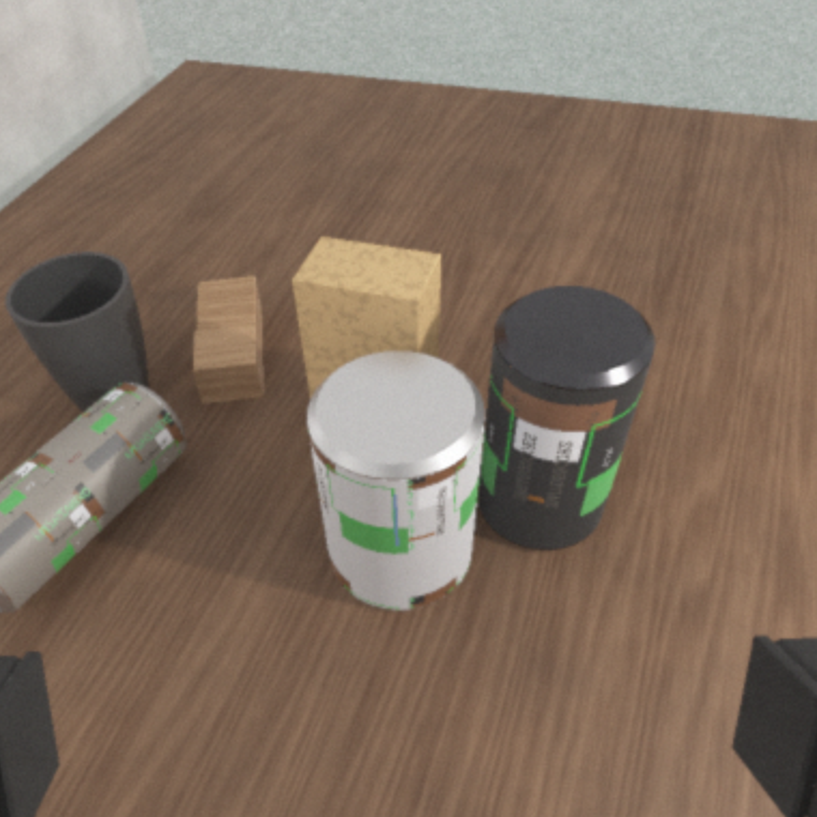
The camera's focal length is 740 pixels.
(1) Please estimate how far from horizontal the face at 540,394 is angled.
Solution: 89°
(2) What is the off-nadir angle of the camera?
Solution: 45°
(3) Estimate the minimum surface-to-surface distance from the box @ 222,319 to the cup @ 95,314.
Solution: 3.0 cm
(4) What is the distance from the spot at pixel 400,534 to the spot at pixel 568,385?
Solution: 9.1 cm
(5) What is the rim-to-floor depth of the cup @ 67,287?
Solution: 8.1 cm
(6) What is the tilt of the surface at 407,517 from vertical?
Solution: 0°
